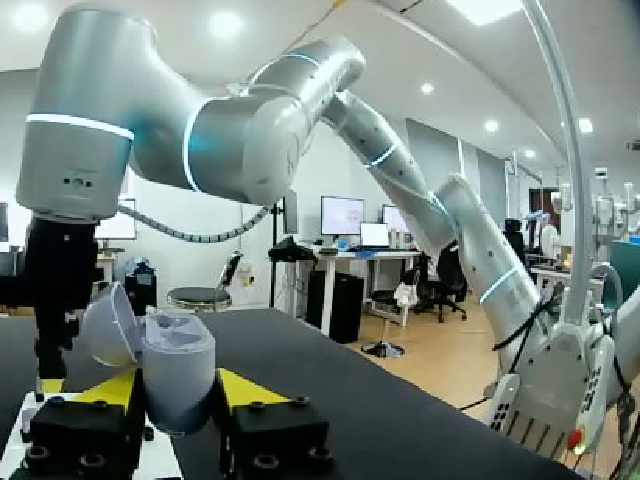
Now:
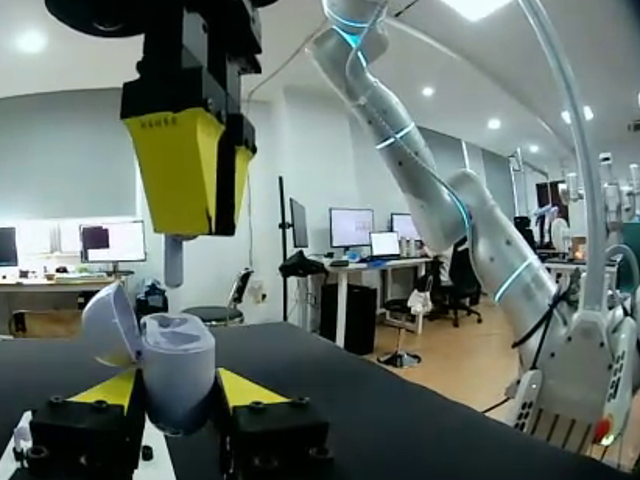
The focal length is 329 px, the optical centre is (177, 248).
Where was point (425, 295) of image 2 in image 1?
[412, 288]
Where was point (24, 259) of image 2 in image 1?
[14, 234]
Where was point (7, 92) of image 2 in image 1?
[3, 67]
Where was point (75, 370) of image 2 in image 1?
[70, 351]
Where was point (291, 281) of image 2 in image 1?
[280, 266]
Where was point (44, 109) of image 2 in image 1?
[40, 85]
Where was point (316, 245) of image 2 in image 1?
[306, 231]
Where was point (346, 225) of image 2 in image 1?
[337, 213]
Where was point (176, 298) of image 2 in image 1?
[165, 278]
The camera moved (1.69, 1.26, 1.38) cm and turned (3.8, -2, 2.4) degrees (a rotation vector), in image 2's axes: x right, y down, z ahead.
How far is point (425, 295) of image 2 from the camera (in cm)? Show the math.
In image 1: (412, 288)
Lens distortion: too large to triangulate
Estimated depth ≈ 171.0 cm
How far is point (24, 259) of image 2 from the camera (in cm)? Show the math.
In image 1: (14, 234)
Lens distortion: too large to triangulate
Estimated depth ≈ 269.7 cm
